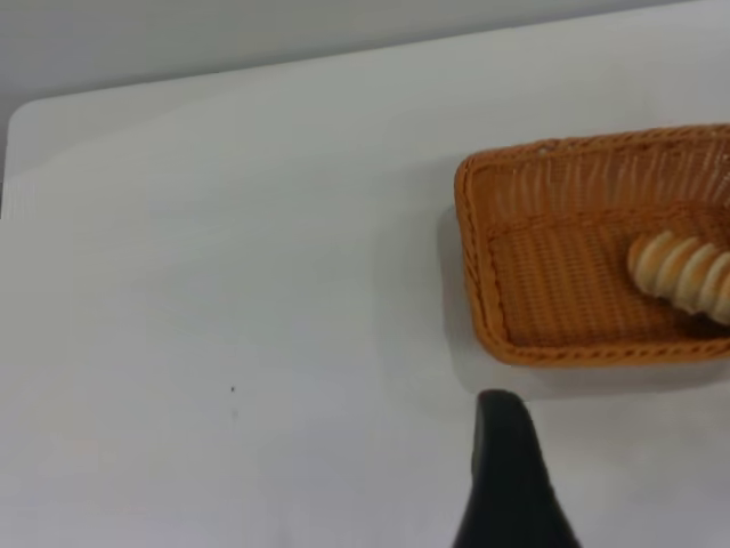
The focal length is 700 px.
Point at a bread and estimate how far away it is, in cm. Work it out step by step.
Location: (686, 271)
Edge pixels: (674, 304), (695, 238)
Size in the image = √((695 - 674)² + (304 - 238)²) = 69 px
Physical size ≈ 6.0 cm
Depth = focal length · physical size / size in the image = 700 · 6.0 / 69 = 60.9 cm
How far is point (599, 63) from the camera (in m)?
0.766
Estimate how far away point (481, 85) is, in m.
0.758
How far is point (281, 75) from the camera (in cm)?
77.4
